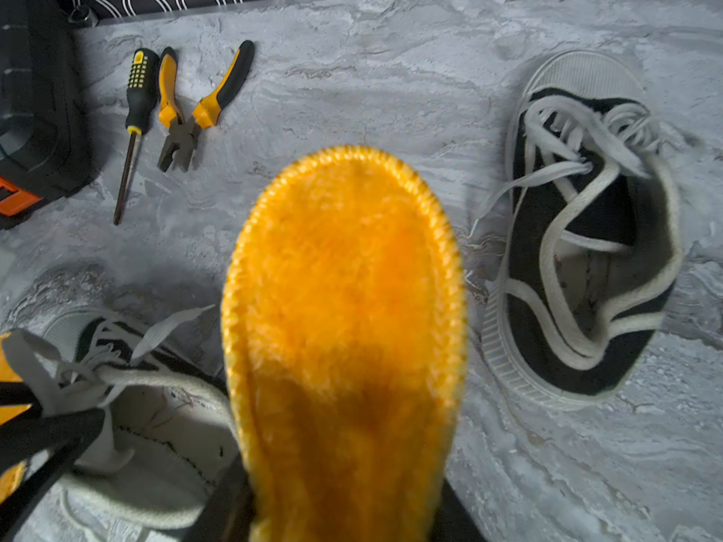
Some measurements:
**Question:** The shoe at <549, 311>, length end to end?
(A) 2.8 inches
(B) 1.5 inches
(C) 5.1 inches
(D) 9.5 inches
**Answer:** (D)

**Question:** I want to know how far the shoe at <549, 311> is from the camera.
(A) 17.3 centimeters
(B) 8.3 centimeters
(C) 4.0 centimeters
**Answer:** (A)

